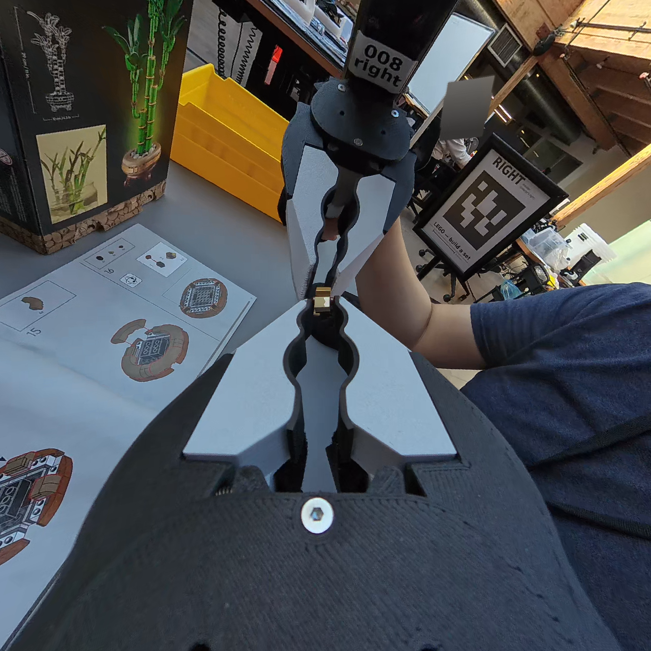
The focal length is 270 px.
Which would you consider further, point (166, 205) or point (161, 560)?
point (166, 205)

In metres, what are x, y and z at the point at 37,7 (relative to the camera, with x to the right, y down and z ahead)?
(-0.173, -0.191, 0.164)

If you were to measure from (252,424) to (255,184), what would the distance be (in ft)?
1.649

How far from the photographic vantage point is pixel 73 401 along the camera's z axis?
21.5 cm

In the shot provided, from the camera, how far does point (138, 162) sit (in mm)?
314

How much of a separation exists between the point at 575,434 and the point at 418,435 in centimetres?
32.0

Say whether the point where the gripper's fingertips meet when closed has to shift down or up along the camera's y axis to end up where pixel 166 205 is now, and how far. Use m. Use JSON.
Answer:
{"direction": "up", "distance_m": 0.161}

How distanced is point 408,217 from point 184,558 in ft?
12.671

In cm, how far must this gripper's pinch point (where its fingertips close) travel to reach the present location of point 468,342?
32.6

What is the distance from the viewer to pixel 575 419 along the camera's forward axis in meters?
0.283

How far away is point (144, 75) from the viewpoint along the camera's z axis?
258mm

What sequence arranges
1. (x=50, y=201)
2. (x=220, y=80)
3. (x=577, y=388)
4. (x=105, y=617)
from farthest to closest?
1. (x=220, y=80)
2. (x=577, y=388)
3. (x=50, y=201)
4. (x=105, y=617)

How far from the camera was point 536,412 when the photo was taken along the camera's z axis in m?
0.306

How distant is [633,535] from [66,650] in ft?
1.154

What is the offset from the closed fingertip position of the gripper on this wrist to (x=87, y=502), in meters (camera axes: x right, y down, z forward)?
(-0.171, 0.142, 0.044)

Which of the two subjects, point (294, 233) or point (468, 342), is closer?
point (294, 233)

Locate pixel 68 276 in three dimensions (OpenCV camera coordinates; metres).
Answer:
(-0.258, -0.049, 0.275)

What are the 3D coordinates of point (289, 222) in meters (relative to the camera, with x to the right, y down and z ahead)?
(-0.022, -0.062, 0.166)

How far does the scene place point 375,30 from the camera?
0.152m

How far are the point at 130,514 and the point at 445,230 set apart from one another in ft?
3.149

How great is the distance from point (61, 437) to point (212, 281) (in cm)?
22.3

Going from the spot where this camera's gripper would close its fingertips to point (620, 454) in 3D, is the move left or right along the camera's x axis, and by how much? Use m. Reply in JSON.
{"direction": "right", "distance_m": 0.269}

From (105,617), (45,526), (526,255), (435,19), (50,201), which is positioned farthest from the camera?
(526,255)

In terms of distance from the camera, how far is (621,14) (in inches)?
168.30

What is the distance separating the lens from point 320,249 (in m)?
0.564

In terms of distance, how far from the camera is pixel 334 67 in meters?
1.265

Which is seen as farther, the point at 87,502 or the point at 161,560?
the point at 87,502
